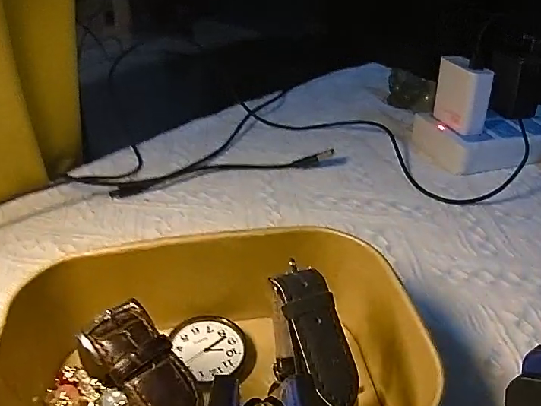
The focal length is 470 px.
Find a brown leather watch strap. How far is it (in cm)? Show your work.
Position in the image: (137, 360)
Edges: (120, 391), (172, 347)
Size in the image = sqrt((172 - 120)^2 + (391 - 347)^2) = 68 px
True size ≈ 2.2 cm
Depth = focal length * true size / size in the image = 470 * 2.2 / 68 = 15.2 cm
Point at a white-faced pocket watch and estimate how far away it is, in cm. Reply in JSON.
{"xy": [208, 347], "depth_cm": 21.5}
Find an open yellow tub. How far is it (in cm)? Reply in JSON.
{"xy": [407, 327], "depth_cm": 17.4}
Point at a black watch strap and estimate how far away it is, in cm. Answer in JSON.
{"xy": [316, 339], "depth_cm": 14.7}
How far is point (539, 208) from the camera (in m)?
0.32
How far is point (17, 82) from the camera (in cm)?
28.4
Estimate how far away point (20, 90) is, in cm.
29.2
